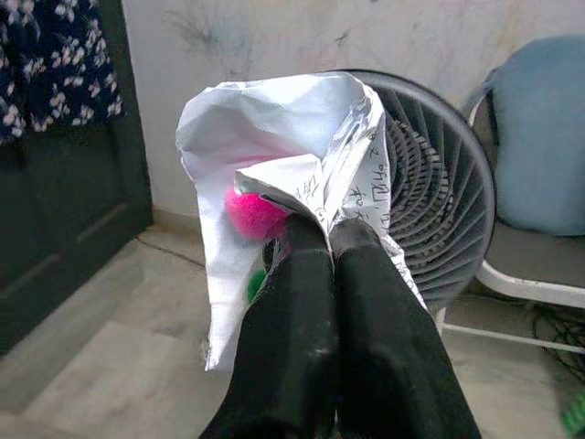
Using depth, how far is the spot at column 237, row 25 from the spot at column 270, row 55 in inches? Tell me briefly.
roughly 4.7in
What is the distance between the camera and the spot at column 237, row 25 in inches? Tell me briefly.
It's 39.8in away.
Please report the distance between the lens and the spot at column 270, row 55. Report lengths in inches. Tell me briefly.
40.5in, roughly.
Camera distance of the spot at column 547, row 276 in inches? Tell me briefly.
About 28.8in from the camera.
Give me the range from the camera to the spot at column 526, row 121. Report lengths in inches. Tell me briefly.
The spot at column 526, row 121 sits about 32.8in away.
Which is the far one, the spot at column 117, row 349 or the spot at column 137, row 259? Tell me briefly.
That's the spot at column 137, row 259.
